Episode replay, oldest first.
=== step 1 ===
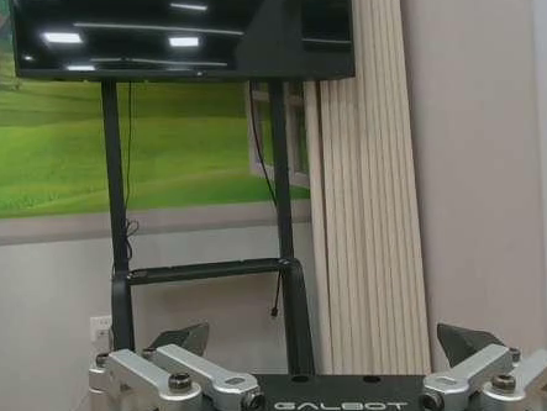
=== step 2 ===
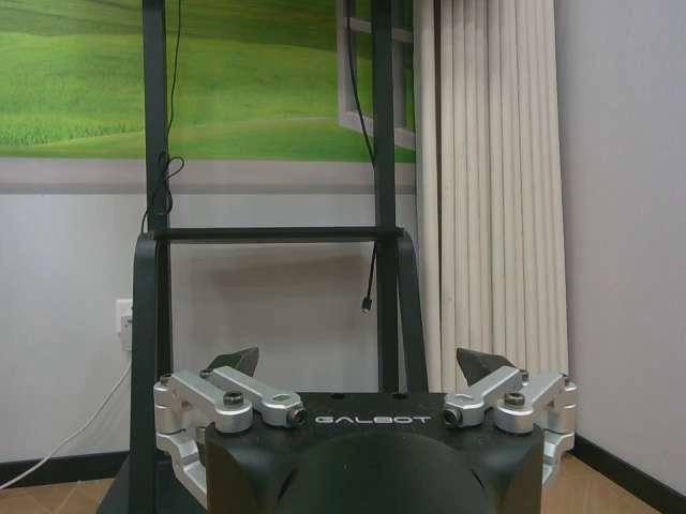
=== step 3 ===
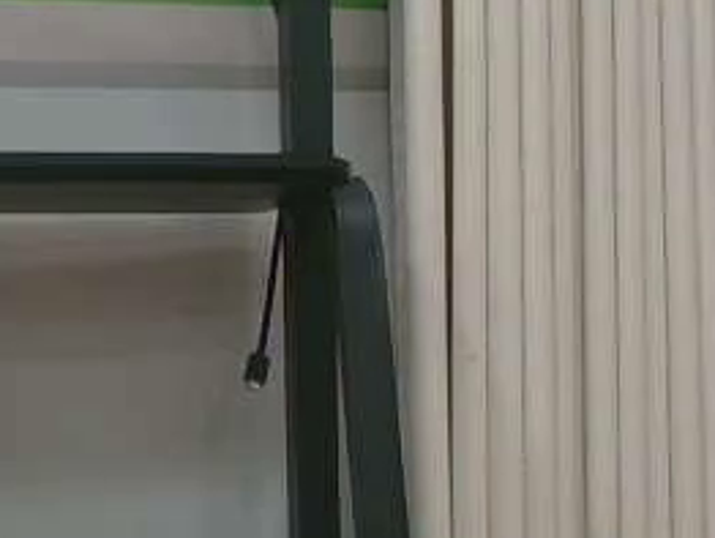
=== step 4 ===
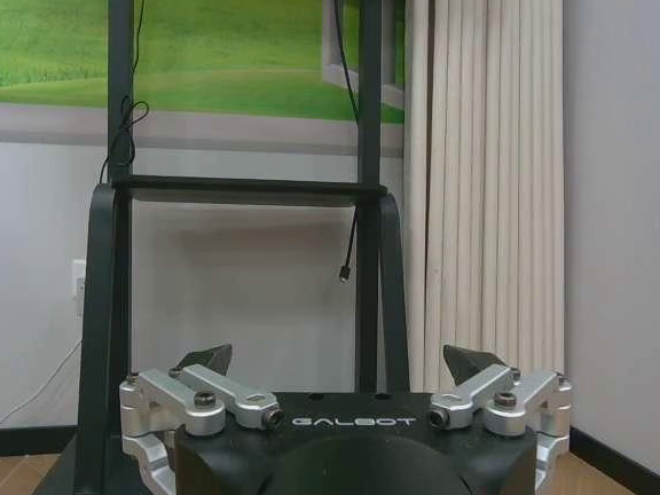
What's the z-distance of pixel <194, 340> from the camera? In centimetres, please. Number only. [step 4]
105
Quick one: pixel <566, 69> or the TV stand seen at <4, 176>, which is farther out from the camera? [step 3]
pixel <566, 69>
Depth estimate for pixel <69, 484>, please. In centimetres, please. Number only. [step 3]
105
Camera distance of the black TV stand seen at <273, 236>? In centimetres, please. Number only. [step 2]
81
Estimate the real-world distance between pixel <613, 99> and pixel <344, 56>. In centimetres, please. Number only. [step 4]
60
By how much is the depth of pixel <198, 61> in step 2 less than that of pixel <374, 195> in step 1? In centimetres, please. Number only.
57
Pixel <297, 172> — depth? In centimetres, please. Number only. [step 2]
110
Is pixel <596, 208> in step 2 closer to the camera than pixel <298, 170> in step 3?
No
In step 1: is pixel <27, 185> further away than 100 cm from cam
Yes
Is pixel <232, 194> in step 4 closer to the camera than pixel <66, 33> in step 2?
Yes
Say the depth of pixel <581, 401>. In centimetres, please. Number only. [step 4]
104
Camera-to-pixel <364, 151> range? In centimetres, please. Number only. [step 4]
101
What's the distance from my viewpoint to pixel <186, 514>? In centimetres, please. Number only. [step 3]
108
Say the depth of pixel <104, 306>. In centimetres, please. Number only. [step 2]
102
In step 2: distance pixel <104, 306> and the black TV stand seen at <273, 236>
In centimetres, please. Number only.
52
